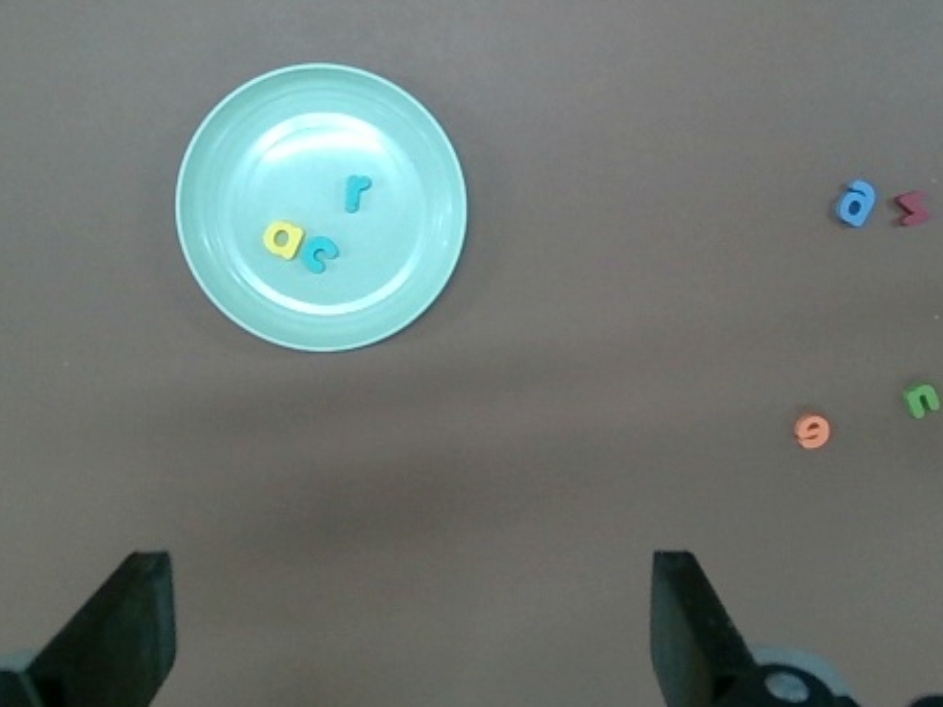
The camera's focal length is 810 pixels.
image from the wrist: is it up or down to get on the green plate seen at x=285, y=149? To line up on the green plate, the camera view shows the gripper should go up.
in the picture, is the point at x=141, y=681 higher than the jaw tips No.
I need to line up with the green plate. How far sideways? Seen from the wrist camera, the green plate is offset from the fingertips by 0.118 m to the left.
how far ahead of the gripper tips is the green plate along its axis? In the gripper's forward direction, the gap from the tips to the green plate measures 0.415 m.
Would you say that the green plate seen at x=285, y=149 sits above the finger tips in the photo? Yes.
